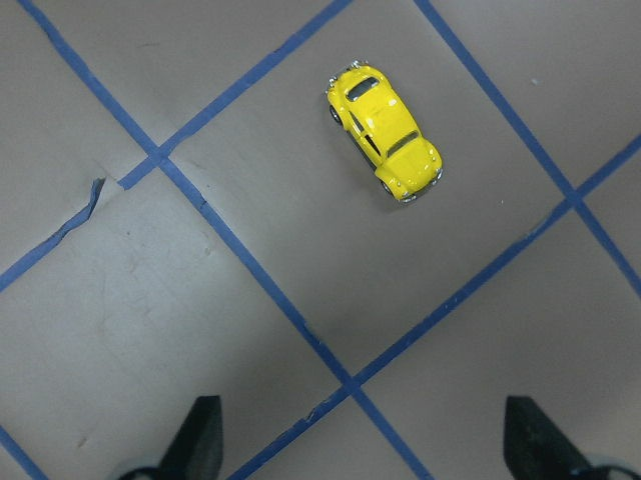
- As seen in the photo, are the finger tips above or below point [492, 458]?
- Above.
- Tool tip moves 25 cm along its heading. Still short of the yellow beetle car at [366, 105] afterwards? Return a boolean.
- False
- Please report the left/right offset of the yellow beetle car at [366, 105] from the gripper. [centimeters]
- Right by 1.9 cm.
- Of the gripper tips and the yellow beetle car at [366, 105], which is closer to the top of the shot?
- The yellow beetle car at [366, 105].
